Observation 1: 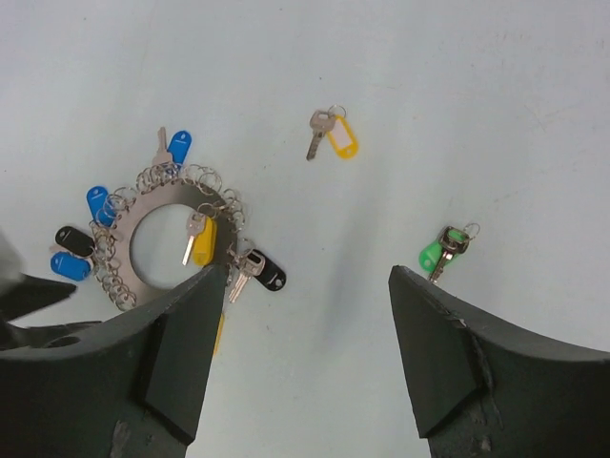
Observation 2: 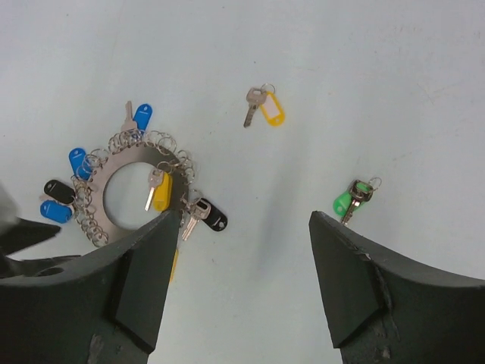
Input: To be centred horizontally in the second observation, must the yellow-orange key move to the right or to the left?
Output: right
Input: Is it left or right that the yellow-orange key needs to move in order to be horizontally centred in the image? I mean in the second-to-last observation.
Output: right
